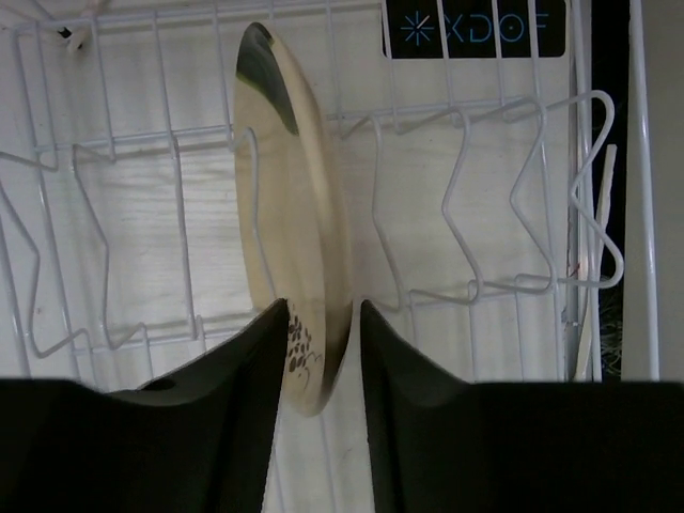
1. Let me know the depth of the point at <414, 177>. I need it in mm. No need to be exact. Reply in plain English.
The camera is 250 mm from the point at <414, 177>.
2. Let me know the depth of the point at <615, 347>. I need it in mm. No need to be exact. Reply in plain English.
The camera is 272 mm from the point at <615, 347>.
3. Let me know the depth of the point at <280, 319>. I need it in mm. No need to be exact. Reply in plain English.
The camera is 129 mm from the point at <280, 319>.
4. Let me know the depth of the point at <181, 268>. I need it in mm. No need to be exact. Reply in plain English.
The camera is 249 mm from the point at <181, 268>.
